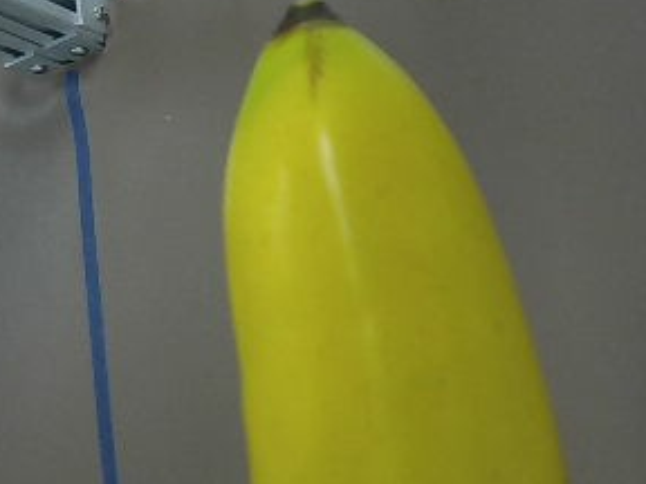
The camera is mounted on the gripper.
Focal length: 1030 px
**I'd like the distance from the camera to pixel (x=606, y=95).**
about 45.2 centimetres

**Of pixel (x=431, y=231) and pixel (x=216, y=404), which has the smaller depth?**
pixel (x=431, y=231)

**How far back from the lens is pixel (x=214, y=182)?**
about 56.1 centimetres

